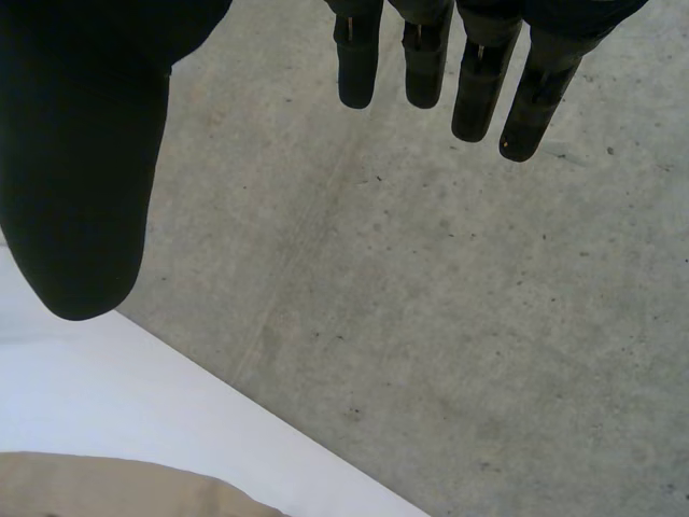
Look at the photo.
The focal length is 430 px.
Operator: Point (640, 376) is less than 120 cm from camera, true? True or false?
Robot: true
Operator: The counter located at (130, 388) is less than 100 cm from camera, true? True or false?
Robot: true
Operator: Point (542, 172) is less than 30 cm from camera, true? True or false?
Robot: false
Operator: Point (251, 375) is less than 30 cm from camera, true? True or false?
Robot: false
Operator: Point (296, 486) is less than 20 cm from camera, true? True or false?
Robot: false
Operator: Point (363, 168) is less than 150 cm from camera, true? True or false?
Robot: true
